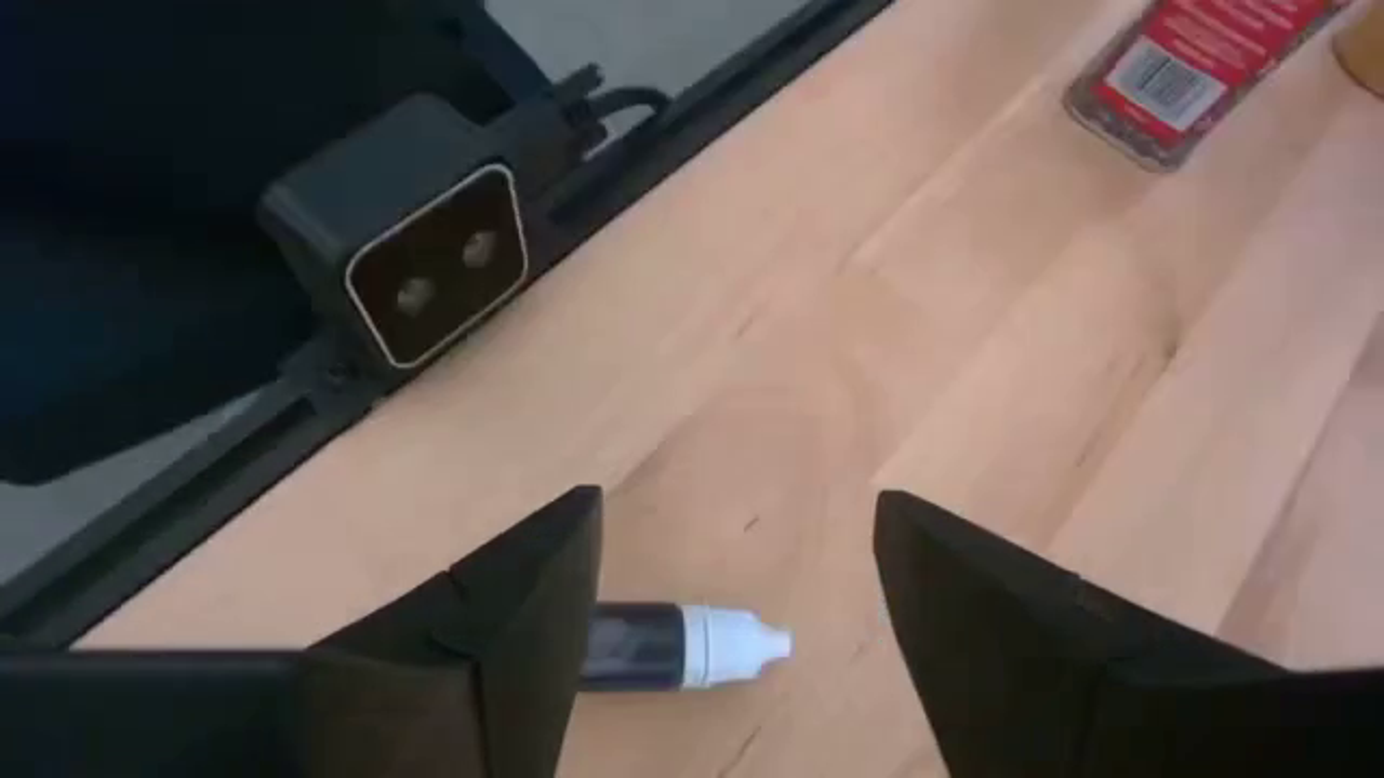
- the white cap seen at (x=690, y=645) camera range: 0.147 metres
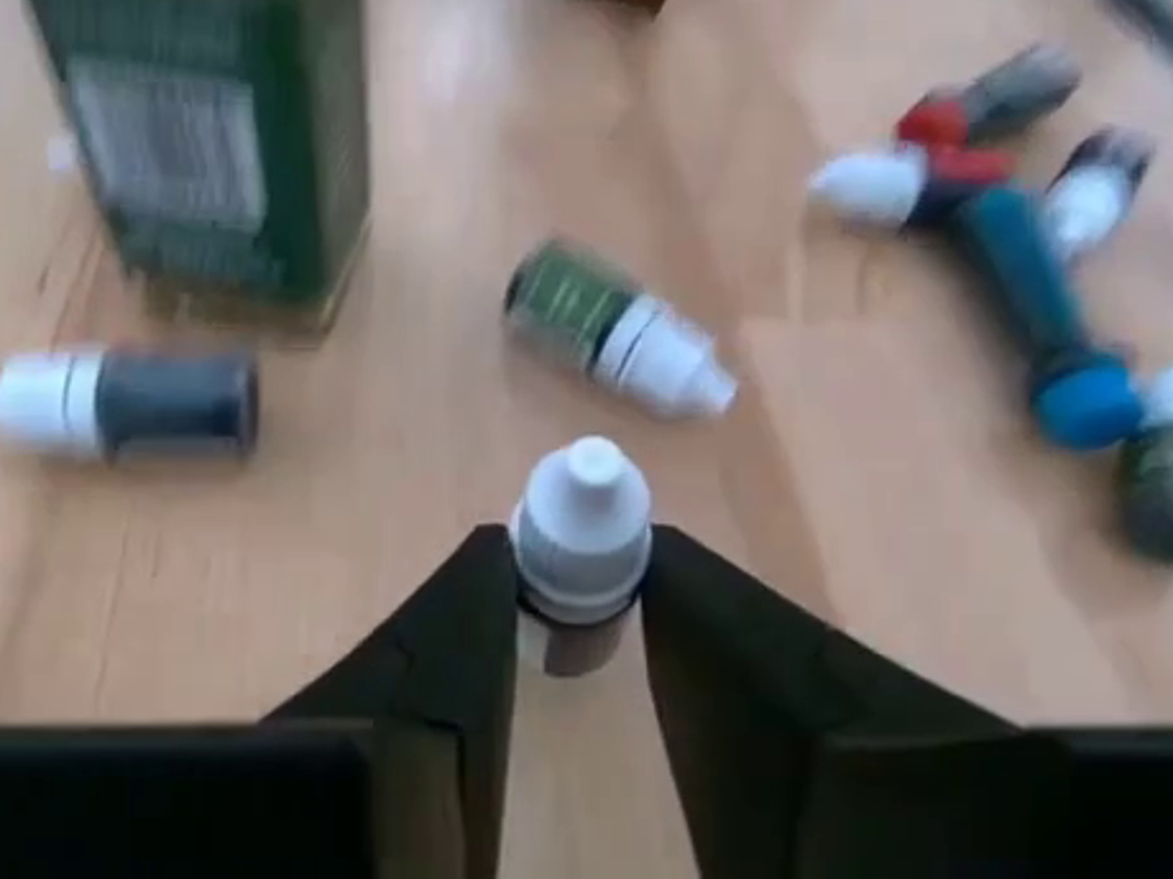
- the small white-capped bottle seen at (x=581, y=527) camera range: 0.090 metres
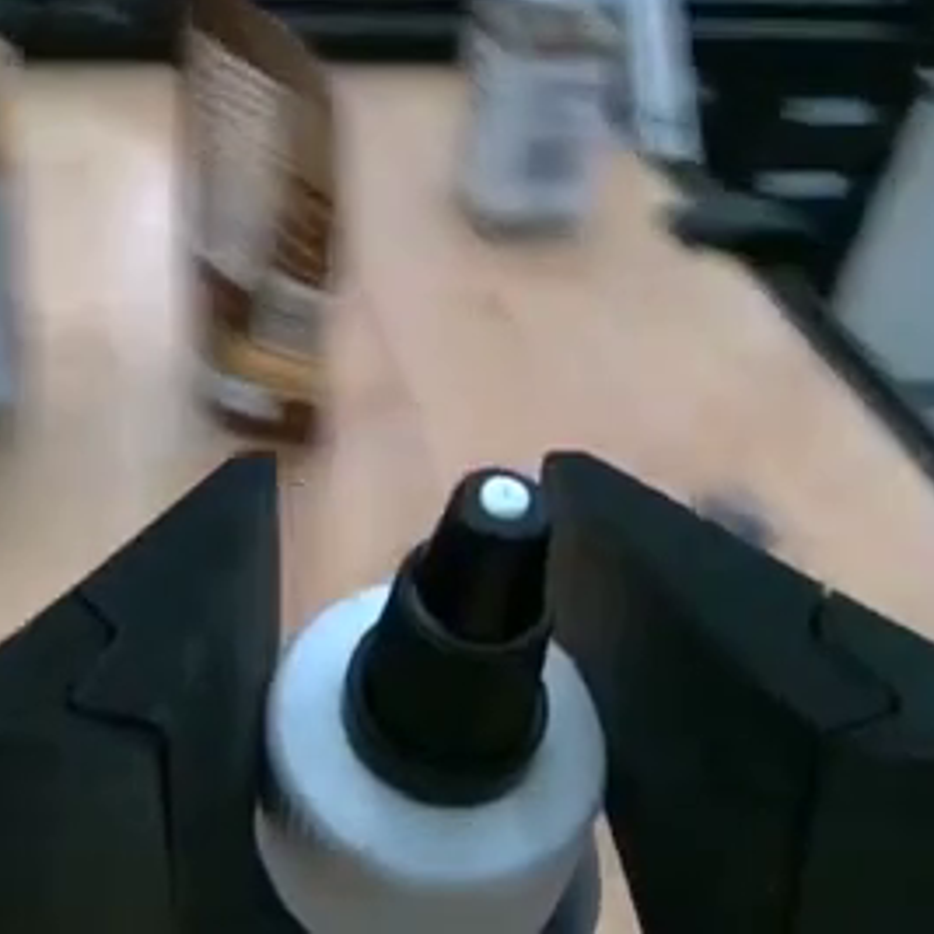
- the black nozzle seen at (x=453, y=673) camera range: 0.075 metres
